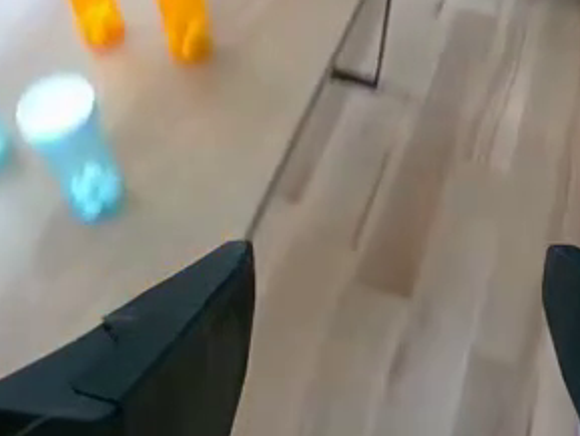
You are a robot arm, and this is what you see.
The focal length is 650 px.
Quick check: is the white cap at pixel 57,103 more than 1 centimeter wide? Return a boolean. true
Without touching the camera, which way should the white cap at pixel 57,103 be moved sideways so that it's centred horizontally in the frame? right
